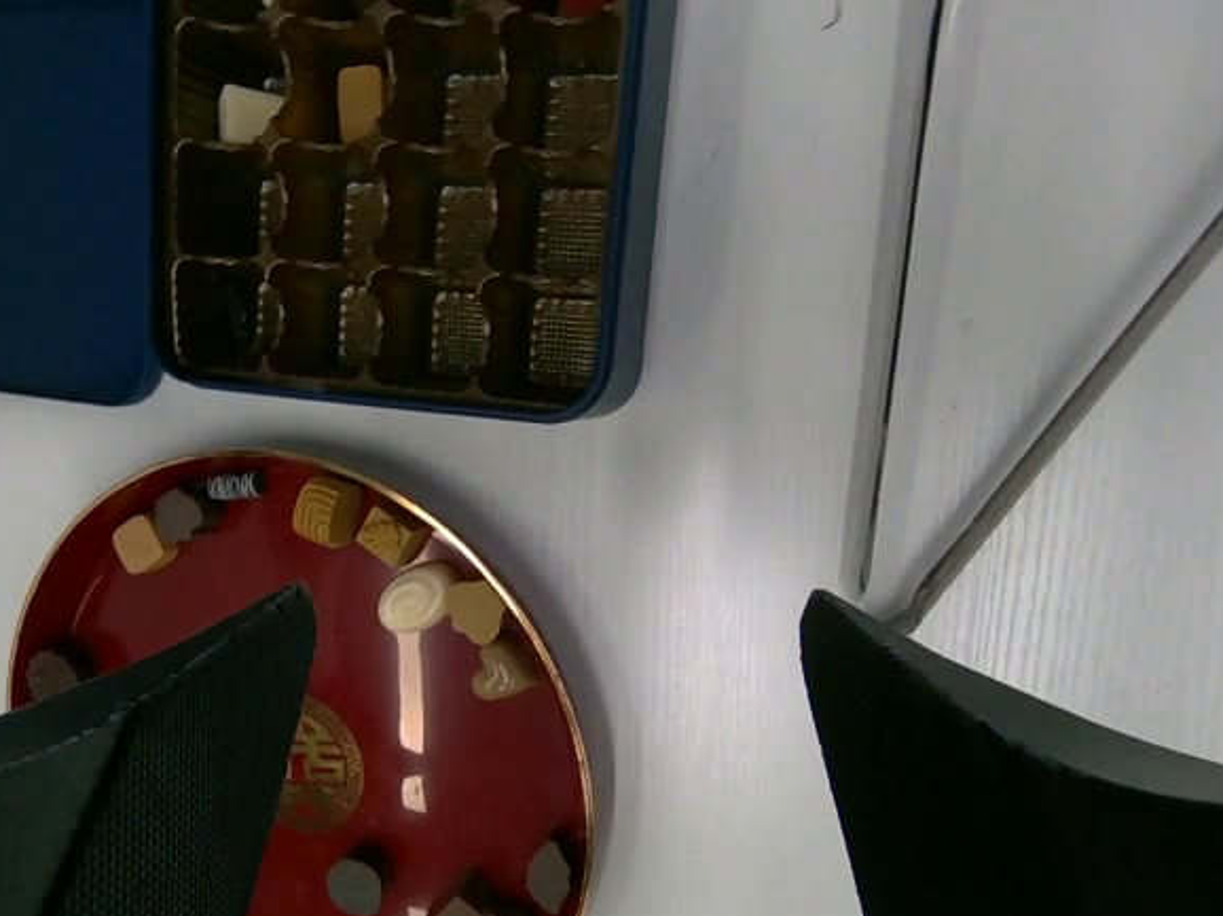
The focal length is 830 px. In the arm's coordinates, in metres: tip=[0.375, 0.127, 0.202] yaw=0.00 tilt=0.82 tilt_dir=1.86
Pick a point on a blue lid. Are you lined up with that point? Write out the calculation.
Blue lid: at (24, 170)
Spot straight below the gripper: (697, 508)
Offset right in the image ≈ -0.323 m
Offset up in the image ≈ 0.150 m
Image right, in the arm's axes = (cos(yaw), sin(yaw)) = (cos(0.00), sin(0.00)) = (1.000, 0.000)
Image up, in the arm's axes = (-sin(yaw), cos(yaw)) = (0.000, 1.000)
Move = offset right × image right + offset up × image up = -0.323 × (1.000, 0.000) + 0.150 × (0.000, 1.000) = (-0.323, 0.150) m
New position = tip + move = (0.375, 0.127) + (-0.323, 0.150) = (0.052, 0.277) m
Distance to move = √((-0.323)² + 0.150²) = 0.356 m
Lined up (within 0.02 m)? 0.356 ≥ 0.02, so no
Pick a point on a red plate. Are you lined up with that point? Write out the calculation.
Red plate: at (409, 766)
Spot straight below the gripper: (697, 508)
Offset right in the image ≈ -0.127 m
Offset up in the image ≈ -0.123 m
Image right, in the arm's axes = (cos(yaw), sin(yaw)) = (cos(0.00), sin(0.00)) = (1.000, 0.000)
Image up, in the arm's axes = (-sin(yaw), cos(yaw)) = (0.000, 1.000)
Move = offset right × image right + offset up × image up = -0.127 × (1.000, 0.000) + (-0.123) × (0.000, 1.000) = (-0.127, -0.123) m
New position = tip + move = (0.375, 0.127) + (-0.127, -0.123) = (0.248, 0.004) m
Distance to move = √((-0.127)² + (-0.123)²) = 0.177 m
Lined up (within 0.02 m)? 0.177 ≥ 0.02, so no
